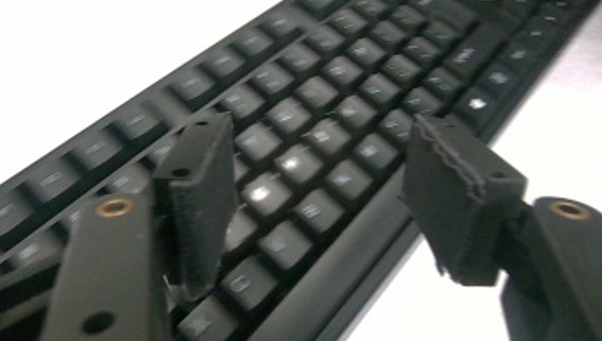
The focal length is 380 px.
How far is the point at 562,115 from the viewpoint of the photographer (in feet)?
0.705

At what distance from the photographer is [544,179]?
0.192 m

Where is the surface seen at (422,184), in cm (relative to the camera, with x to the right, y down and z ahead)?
(3.3, 0.4, 10.5)

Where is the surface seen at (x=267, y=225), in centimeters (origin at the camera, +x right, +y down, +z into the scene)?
(-1.3, 2.1, 14.4)

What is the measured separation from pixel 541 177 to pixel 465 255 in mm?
135

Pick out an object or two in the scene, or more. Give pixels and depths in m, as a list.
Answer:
- letter keys (345, 66): 0.183 m

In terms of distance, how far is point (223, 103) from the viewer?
0.164 m

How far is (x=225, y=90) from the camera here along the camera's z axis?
0.174 meters

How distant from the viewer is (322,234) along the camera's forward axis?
5.64 inches

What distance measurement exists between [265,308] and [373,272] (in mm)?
42

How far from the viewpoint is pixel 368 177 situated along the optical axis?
158 mm

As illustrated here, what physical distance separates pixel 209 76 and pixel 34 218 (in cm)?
8.9

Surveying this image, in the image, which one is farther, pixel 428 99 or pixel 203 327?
pixel 428 99

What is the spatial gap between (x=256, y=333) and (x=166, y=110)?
98 mm

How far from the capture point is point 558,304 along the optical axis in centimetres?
6.1

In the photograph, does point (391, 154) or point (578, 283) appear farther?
point (391, 154)

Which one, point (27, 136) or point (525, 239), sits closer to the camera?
point (525, 239)

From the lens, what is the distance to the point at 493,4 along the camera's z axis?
0.229 meters
